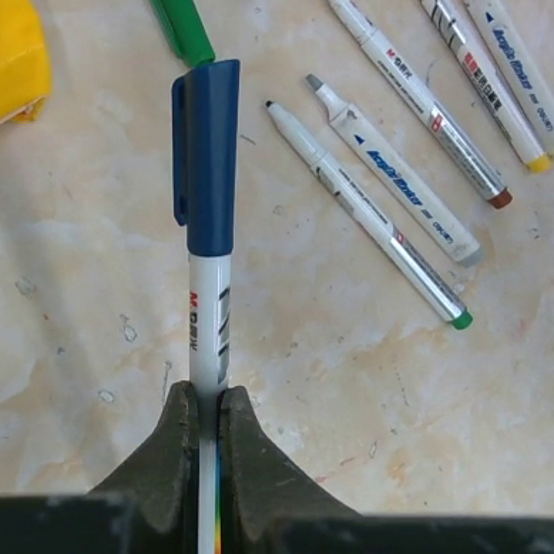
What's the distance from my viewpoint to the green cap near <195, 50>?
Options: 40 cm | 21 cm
21 cm
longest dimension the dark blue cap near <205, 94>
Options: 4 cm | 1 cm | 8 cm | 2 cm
4 cm
